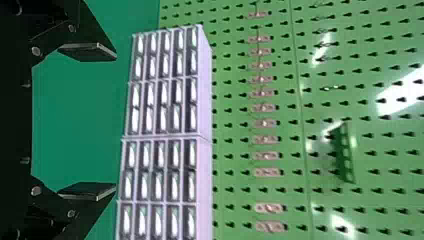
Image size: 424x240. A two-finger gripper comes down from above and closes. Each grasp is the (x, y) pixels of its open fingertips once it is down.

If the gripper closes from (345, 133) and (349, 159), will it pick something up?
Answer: No

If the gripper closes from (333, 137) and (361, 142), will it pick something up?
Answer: Yes

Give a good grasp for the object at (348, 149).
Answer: [[334, 151], [360, 153]]

